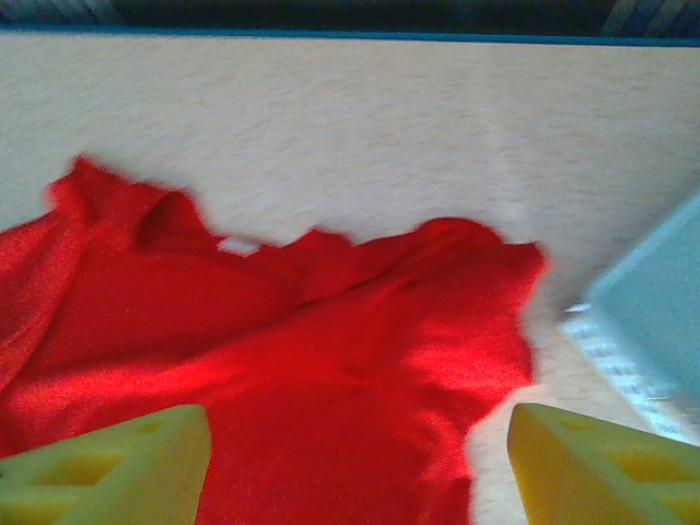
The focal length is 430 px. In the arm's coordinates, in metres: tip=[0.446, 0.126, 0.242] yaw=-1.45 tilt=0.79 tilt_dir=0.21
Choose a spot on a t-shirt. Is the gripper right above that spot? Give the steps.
T-shirt: pixel (328, 361)
Spot straight below the gripper: (388, 415)
Offset right in the image ~ -0.042 m
Offset up in the image ~ 0.038 m
Image right, in the arm's axes = (cos(yaw), sin(yaw)) = (cos(-1.45), sin(-1.45)) = (0.121, -0.993)
Image up, in the arm's axes = (-sin(yaw), cos(yaw)) = (0.993, 0.121)
Move = offset right * image right + offset up * image up = -0.042 * (0.121, -0.993) + 0.038 * (0.993, 0.121) = (0.033, 0.046) m
Goal = tip + move = (0.446, 0.126) + (0.033, 0.046) = (0.479, 0.172) m
Length of the move = sqrt(0.033**2 + 0.046**2) = 0.057 m
Lined up (within 0.02 m)? 0.057 >= 0.02, so no
